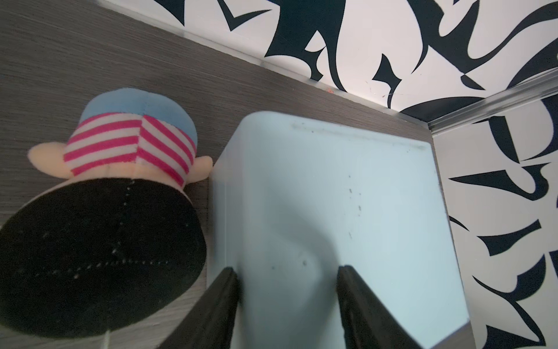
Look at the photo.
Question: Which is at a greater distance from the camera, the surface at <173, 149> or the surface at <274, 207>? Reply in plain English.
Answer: That would be the surface at <173, 149>.

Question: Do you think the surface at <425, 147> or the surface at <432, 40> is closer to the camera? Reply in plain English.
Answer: That would be the surface at <425, 147>.

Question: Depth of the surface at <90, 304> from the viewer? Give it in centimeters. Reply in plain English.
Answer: It's roughly 10 centimetres from the lens.

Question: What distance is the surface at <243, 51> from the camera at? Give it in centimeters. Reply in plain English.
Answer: The depth is 33 centimetres.

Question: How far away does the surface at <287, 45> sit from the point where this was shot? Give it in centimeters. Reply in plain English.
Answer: 33 centimetres or so.

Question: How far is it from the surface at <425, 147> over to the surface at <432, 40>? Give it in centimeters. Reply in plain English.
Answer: 29 centimetres

